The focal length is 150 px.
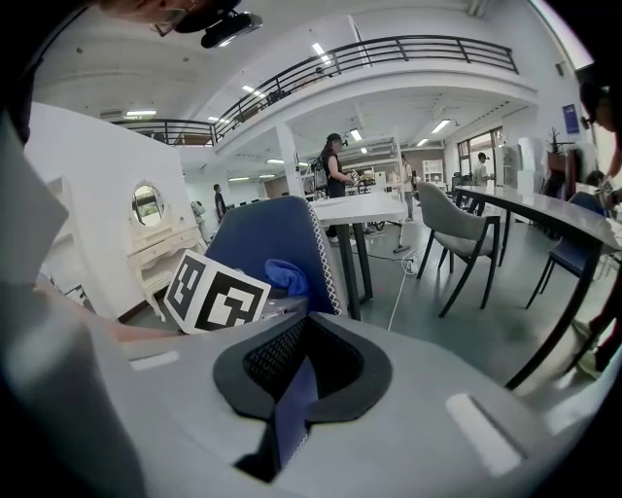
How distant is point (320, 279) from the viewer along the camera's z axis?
21.6 centimetres

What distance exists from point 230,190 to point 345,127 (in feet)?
15.234

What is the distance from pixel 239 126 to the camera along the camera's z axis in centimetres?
276.7

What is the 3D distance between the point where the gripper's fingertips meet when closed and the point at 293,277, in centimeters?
13.5

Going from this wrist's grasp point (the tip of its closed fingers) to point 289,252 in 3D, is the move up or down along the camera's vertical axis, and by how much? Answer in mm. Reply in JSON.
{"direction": "up", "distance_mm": 41}

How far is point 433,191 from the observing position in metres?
0.578

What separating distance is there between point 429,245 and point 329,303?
3.893 feet

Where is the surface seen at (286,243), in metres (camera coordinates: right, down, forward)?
(-0.044, -0.004, 0.270)

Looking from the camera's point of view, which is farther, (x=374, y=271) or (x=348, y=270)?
(x=374, y=271)

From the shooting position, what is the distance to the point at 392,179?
2506 millimetres

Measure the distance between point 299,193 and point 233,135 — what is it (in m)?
2.365

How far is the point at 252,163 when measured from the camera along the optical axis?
500.7cm

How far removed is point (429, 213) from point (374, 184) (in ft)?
6.818

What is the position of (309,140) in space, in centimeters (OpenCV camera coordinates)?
(-0.8, -347.5, 427.5)

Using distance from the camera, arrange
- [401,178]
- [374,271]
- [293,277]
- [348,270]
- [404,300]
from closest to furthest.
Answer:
[293,277] → [348,270] → [404,300] → [374,271] → [401,178]

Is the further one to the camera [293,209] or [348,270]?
[348,270]

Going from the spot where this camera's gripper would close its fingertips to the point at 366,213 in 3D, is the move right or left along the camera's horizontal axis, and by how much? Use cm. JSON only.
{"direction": "right", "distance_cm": 13.3}

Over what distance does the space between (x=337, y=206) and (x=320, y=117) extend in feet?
12.390

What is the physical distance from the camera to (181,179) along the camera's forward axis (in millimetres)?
1748

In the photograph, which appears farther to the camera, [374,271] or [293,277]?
[374,271]

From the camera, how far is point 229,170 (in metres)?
5.093

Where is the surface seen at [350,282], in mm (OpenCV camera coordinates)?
(167, 152, 587)

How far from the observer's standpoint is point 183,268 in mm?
119

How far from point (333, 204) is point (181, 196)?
95.33 inches

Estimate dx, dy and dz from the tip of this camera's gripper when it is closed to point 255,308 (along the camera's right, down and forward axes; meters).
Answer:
(-0.047, 0.009, 0.028)

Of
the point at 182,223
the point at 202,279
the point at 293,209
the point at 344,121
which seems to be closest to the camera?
the point at 202,279

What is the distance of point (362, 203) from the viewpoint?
48.3 cm
